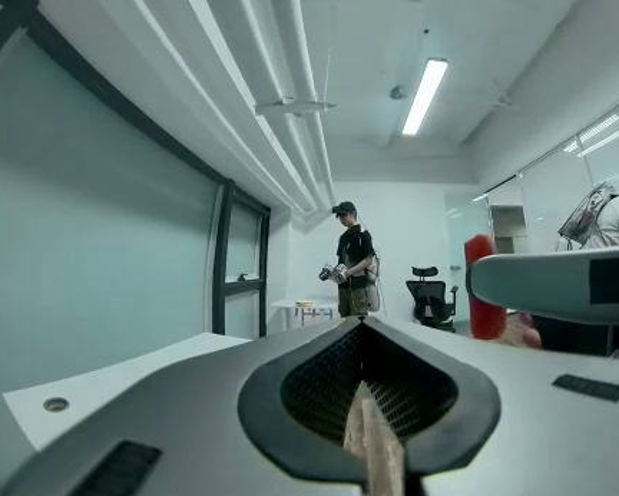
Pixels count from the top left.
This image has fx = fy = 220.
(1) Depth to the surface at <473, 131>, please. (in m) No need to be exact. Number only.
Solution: 2.8
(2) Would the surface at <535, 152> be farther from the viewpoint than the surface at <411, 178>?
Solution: No
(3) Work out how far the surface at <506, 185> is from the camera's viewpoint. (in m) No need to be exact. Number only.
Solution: 2.6
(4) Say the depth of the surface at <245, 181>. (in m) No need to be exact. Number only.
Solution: 1.7
